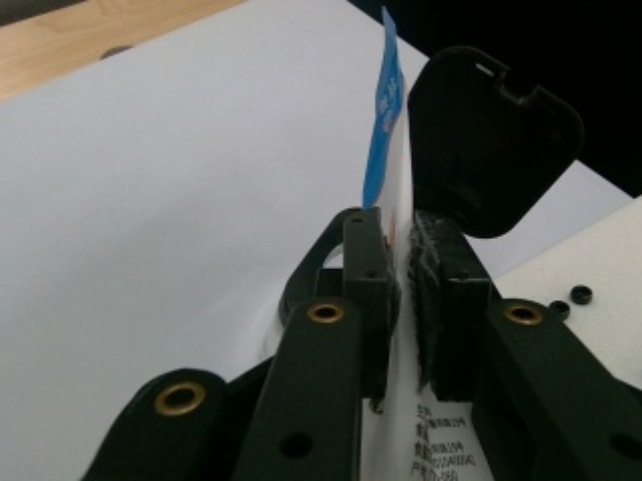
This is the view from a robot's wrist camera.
Query: Distance from camera to the point at <342, 177>: does it exceed 14 centimeters? Format: JSON
Result: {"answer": true}
Query: Checking: how far is the point at <63, 353> from my camera right now in centimetres? Format: JSON
Result: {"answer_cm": 22.6}
Query: How far away does the point at <23, 247> sit from the point where this was shot in centimetres? Format: JSON
Result: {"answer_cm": 25.0}
Query: Which is the far one, the point at <95, 165> or the point at <169, 105>? Format: JSON
Result: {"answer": "point at <169, 105>"}
Query: What is the distance between the camera and the point at <436, 181> in centimetres? Format: JSON
Result: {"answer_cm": 20.4}
Query: Tell me how far into the scene the point at <45, 85> sits, measured from the camera. Report lengths in centimetres. Format: JSON
Result: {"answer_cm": 31.5}
Query: how far is the point at <169, 105> from the point at <63, 353> in real life
Report lengths in centimetres. Format: JSON
Result: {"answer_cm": 19.1}
